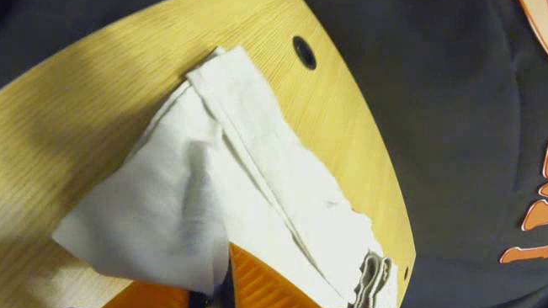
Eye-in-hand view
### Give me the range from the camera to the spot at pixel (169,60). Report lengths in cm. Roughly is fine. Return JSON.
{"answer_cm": 18}

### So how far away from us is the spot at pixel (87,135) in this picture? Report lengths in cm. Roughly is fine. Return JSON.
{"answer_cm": 12}

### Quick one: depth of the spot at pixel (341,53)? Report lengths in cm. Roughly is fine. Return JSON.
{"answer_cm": 48}

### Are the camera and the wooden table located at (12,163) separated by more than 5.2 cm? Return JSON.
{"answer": true}

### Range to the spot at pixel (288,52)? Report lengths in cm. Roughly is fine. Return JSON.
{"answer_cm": 32}

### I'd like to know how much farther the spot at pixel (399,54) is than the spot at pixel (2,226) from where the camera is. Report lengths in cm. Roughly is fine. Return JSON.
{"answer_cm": 34}

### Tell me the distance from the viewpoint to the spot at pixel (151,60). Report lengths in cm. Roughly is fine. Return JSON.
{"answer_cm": 16}

